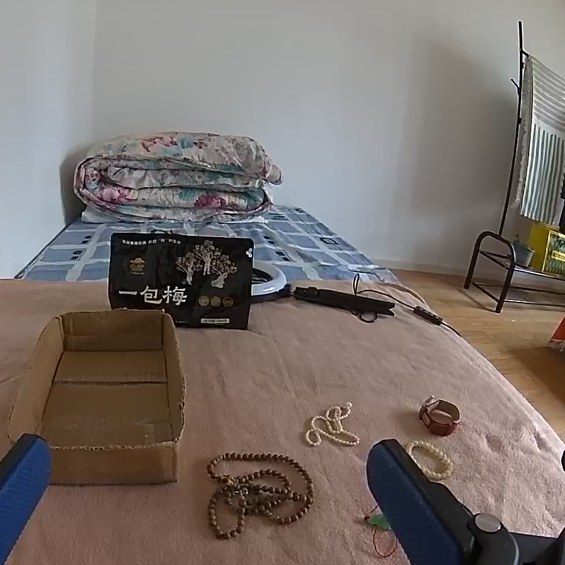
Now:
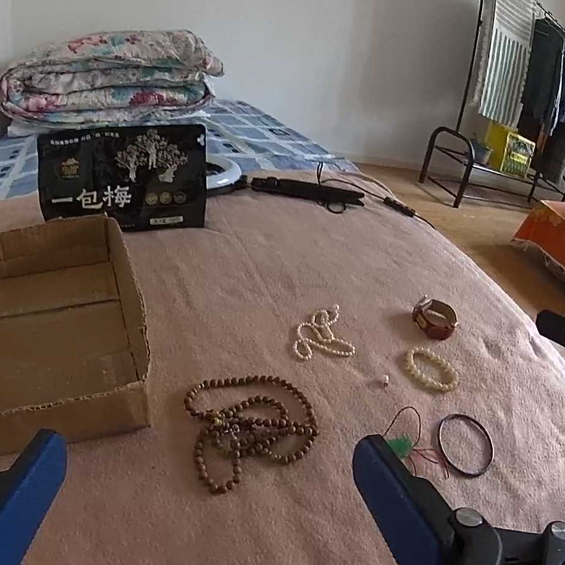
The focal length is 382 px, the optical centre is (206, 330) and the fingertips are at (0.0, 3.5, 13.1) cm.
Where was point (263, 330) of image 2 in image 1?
[282, 418]
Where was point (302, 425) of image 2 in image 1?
[301, 495]
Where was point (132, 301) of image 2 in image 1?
[176, 382]
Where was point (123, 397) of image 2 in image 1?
[158, 451]
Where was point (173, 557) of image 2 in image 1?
out of view
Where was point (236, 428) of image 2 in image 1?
[245, 491]
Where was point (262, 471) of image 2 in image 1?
[261, 526]
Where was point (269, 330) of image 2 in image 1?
[287, 418]
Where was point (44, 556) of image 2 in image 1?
[71, 562]
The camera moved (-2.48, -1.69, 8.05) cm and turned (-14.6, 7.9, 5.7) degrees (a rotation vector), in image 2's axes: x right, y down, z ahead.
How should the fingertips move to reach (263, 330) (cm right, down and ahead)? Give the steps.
Match in image 1: (282, 418)
Lens distortion: too large to triangulate
Depth by eye ≈ 38.6 cm
Right of the camera = (x − centre x) × depth / focal length = (263 − 206) × 38.6 / 382 = 5.8 cm
Down from the camera = (y − centre y) × depth / focal length = (330 − 330) × 38.6 / 382 = 0.0 cm
Offset = (right, down, depth) − fingertips = (5.8, 0.0, 38.6) − (0.0, 3.5, 13.1) = (5.8, -3.5, 25.5) cm
Between the fingers? no
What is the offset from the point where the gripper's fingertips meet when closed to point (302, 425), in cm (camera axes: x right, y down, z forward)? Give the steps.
Match in image 1: (301, 495)
Lens distortion: too large to triangulate
Depth by eye ≈ 29.3 cm
Right of the camera ≈ 7.8 cm
Down from the camera ≈ 7.6 cm
Offset = (right, down, depth) − fingertips = (7.8, 7.6, 29.3) − (0.0, 3.5, 13.1) = (7.8, 4.1, 16.2) cm
Between the fingers? no
